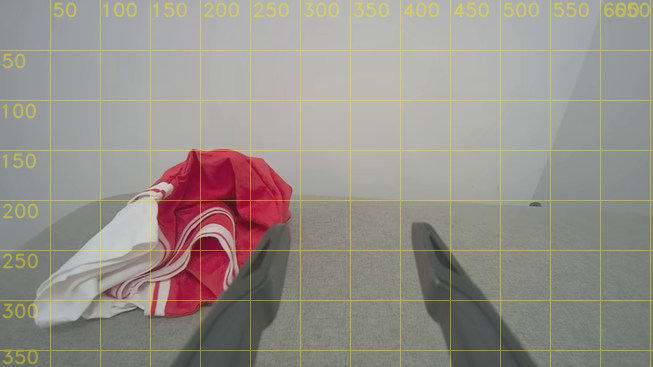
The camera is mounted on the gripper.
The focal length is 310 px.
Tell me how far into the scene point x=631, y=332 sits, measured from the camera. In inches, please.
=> approx. 9.7 inches
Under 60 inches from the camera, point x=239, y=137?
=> yep
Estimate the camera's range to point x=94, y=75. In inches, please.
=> approx. 23.7 inches
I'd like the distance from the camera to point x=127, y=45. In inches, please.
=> approx. 22.6 inches
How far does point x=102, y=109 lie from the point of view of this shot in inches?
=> approx. 25.0 inches
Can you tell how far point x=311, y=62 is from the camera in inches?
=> approx. 23.2 inches
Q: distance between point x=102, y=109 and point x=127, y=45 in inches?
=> approx. 5.8 inches
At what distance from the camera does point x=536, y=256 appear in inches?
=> approx. 13.3 inches
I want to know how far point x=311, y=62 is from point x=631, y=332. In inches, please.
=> approx. 23.3 inches
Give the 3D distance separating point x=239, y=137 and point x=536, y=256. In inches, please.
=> approx. 22.4 inches
